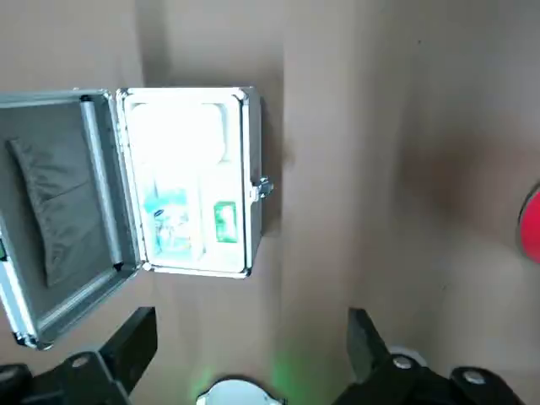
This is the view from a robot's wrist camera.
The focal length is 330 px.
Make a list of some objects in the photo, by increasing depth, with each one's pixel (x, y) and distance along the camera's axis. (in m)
1. silver metal case: [38, 315]; 0.346 m
2. green packet: [225, 216]; 0.453 m

